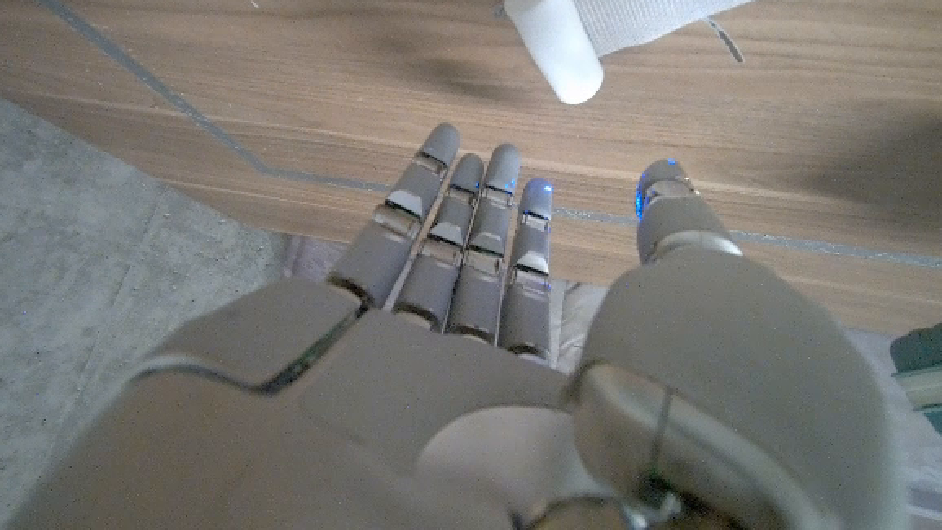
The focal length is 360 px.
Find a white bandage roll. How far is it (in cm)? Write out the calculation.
Pixel: (541, 10)
Endpoints: (527, 47), (580, 23)
Apparent size = √((580 − 527)² + (47 − 23)²) = 58 px
True size ≈ 2.3 cm
Distance from the camera = focal length × true size ÷ apparent size = 360 × 2.3 ÷ 58 = 14.3 cm
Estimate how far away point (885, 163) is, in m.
0.21
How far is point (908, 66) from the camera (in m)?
0.15
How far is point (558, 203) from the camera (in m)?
0.34
